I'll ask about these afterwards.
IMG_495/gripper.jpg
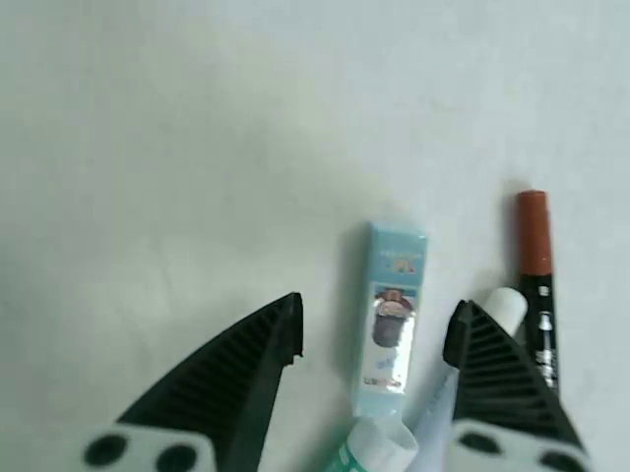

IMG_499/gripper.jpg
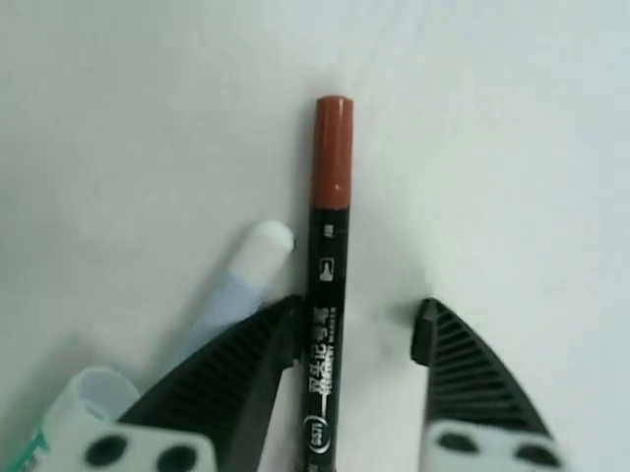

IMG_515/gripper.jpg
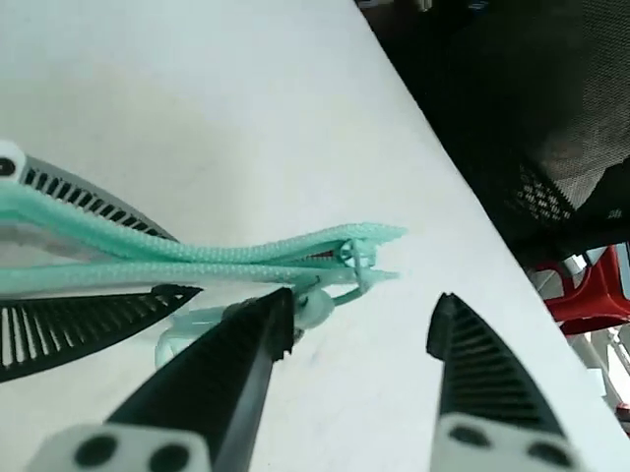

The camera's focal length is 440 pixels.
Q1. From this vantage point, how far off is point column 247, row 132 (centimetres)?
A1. 36.8 cm

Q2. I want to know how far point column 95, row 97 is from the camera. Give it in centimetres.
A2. 31.7 cm

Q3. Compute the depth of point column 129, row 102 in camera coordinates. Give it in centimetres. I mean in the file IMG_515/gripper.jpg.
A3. 32.7 cm

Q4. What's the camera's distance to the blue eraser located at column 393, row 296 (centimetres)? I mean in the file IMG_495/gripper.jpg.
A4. 15.4 cm

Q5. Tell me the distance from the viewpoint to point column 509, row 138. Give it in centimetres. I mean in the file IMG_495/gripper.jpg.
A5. 15.3 cm

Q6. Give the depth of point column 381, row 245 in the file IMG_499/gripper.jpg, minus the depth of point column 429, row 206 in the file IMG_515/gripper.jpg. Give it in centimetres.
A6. -30.5 cm

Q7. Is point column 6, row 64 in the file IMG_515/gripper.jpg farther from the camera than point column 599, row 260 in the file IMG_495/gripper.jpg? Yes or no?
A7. yes

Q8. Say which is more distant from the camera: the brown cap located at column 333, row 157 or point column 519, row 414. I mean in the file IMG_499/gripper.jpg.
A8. the brown cap located at column 333, row 157

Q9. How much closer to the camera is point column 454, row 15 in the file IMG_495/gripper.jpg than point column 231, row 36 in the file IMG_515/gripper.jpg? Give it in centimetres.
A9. 24.3 cm

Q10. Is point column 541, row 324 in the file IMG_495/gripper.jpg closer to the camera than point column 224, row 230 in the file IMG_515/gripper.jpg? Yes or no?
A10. yes

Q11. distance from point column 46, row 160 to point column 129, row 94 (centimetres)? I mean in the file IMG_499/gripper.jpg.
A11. 2.9 cm

